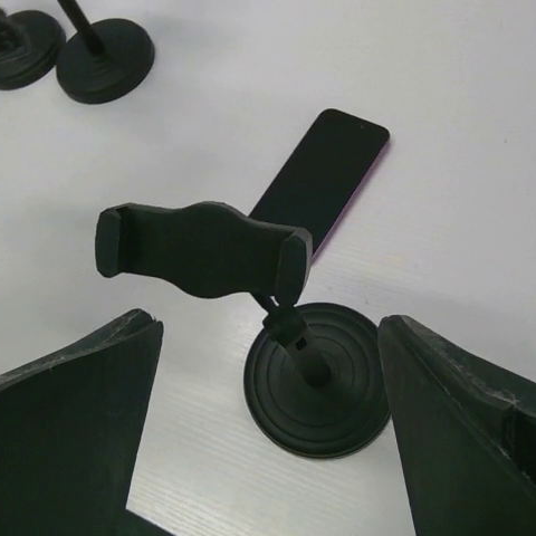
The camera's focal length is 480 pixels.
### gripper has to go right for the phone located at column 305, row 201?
Yep.

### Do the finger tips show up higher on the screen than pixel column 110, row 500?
Yep.

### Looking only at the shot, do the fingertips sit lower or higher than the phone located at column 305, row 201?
Lower.

